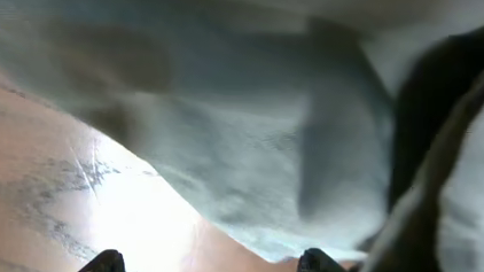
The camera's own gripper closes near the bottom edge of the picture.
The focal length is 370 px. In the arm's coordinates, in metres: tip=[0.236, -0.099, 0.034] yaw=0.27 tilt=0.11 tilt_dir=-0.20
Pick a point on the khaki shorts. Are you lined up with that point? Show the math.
Khaki shorts: at (244, 125)
Where the gripper would land: (198, 168)
Gap right in the image ≈ 0.016 m
Gap up in the image ≈ 0.016 m
Image right, in the arm's axes = (cos(yaw), sin(yaw)) = (cos(0.27), sin(0.27)) = (0.964, 0.267)
Image up, in the arm's axes = (-sin(yaw), cos(yaw)) = (-0.267, 0.964)
Move = gap right × image right + gap up × image up = 0.016 × (0.964, 0.267) + 0.016 × (-0.267, 0.964) = (0.011, 0.020) m
Target = tip + move = (0.236, -0.099) + (0.011, 0.020) = (0.247, -0.079) m
Length of the move = √(0.011² + 0.020²) = 0.023 m
Lined up (within 0.02 m)? 0.023 ≥ 0.02, so no
